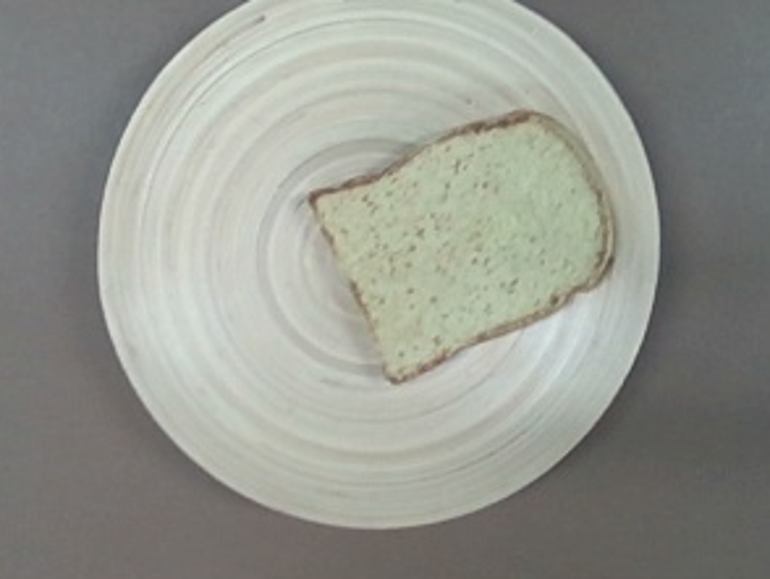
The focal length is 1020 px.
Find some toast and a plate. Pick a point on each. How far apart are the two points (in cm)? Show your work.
Toast: at (467, 242), depth ≈ 54.8 cm
Plate: at (229, 302), depth ≈ 58.3 cm
Difference in the image plane ≈ 13.3 cm
Depth difference = 58.3 − 54.8 = 3.5 cm
Distance = √(difference in the image plane² + depth difference²) = √(13.3² + 3.5²) = 13.8 cm
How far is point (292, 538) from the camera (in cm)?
63.0
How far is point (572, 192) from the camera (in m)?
0.531
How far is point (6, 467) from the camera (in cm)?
63.4
